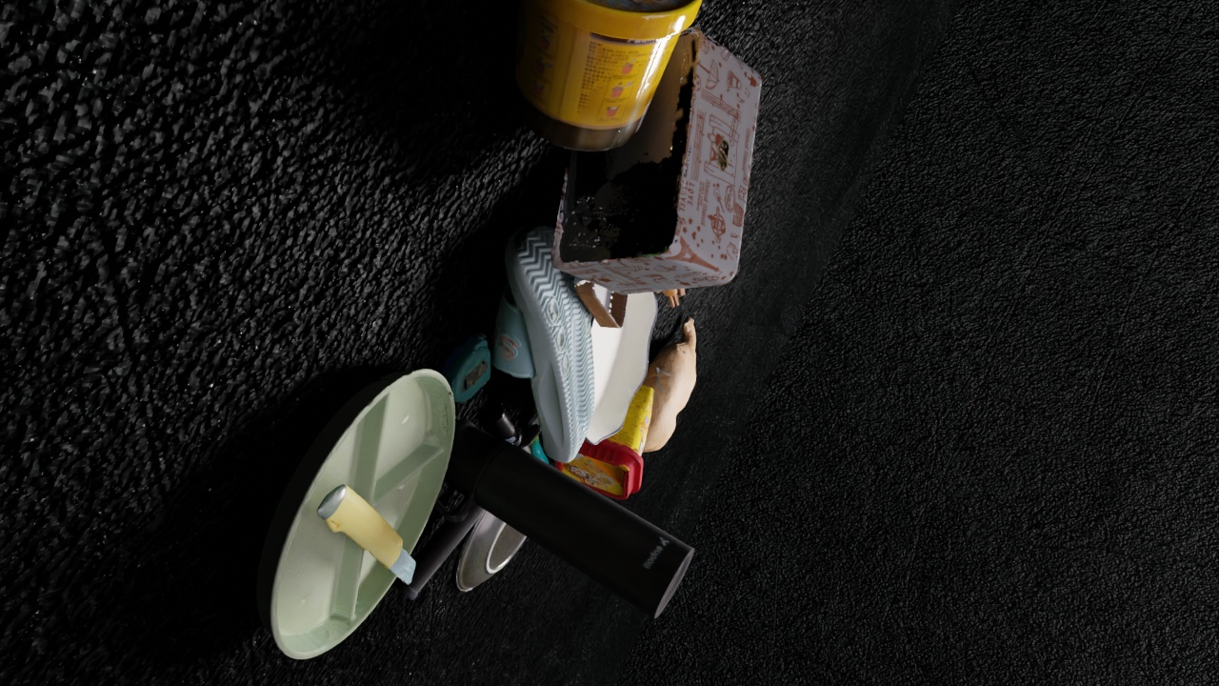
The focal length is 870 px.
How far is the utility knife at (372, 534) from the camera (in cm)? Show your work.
Edges: (324, 497), (414, 571)
Actual size parallel to the image plane ~ 8.6 cm
Size in the image = sqrt((414 - 324)**2 + (571 - 497)**2) = 117 px
Depth = focal length * actual size / size in the image = 870 * 8.6 / 117 = 63.9 cm
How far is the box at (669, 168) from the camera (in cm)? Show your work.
Edges: (682, 33), (682, 295)
Actual size parallel to the image plane ~ 21.6 cm
Size in the image = 295 - 33 = 262 px
Depth = focal length * actual size / size in the image = 870 * 21.6 / 262 = 71.7 cm
